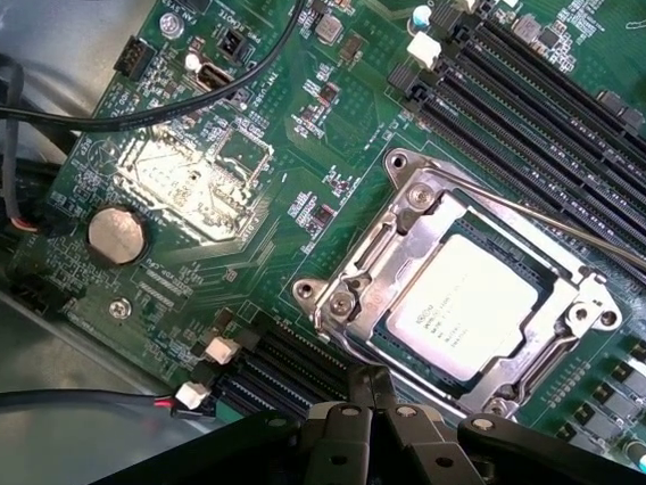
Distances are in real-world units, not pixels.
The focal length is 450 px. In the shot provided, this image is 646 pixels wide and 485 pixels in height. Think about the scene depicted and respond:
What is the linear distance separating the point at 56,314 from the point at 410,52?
154 mm

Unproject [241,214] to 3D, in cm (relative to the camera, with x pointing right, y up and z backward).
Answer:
(-2.9, 1.0, -16.0)

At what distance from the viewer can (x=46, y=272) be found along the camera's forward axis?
16.8 centimetres

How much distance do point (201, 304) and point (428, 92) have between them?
0.11m

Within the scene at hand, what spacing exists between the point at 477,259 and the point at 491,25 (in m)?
0.07

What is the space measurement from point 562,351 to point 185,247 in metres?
0.14

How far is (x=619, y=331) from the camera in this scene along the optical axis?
0.16 metres

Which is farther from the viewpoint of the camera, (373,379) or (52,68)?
(52,68)

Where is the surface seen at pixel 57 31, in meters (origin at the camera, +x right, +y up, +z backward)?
(-0.097, 0.077, -0.168)

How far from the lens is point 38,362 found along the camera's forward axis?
0.538ft

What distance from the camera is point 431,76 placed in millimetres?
140

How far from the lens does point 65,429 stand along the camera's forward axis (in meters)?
0.16

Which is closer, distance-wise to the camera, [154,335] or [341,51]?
[341,51]

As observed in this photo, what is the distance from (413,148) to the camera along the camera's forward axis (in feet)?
0.50

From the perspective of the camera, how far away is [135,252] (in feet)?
0.52

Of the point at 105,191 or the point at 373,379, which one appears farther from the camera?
the point at 105,191

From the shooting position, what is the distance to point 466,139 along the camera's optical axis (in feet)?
0.49
